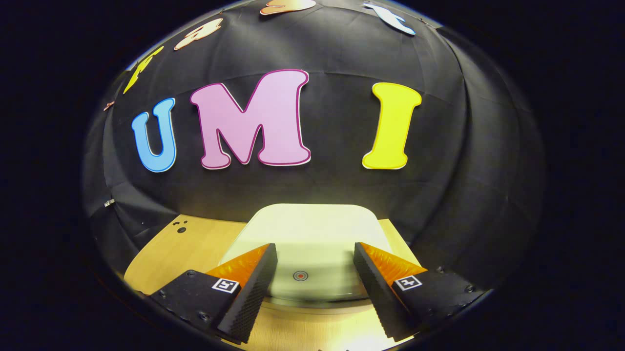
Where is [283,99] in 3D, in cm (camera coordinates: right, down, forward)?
(-7.0, -22.5, 32.9)

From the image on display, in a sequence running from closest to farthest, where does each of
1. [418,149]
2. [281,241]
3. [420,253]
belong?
[281,241], [418,149], [420,253]

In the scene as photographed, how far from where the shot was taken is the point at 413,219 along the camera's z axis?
54.4cm

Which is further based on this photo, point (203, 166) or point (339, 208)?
point (203, 166)

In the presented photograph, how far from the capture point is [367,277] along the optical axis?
9.4 cm

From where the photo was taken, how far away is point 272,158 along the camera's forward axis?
41.4 centimetres

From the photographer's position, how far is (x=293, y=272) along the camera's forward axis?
0.133 metres

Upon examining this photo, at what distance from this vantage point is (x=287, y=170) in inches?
17.08

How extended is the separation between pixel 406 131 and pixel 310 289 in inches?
18.13

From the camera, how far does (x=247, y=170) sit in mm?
433

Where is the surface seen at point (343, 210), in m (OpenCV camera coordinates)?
(0.052, 0.059, 0.257)

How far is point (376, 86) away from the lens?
30.3 cm

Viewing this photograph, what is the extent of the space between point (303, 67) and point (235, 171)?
385 mm

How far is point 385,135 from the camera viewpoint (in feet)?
1.229

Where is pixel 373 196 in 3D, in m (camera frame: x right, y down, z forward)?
(0.203, 0.063, 0.485)

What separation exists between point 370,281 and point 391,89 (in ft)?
1.470

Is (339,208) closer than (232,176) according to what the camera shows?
Yes

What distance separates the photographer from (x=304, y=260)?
151mm

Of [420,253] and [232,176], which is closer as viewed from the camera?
[232,176]

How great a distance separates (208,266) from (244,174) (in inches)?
15.49

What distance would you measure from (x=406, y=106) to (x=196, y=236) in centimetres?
94.8

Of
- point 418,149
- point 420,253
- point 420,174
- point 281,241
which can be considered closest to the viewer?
point 281,241
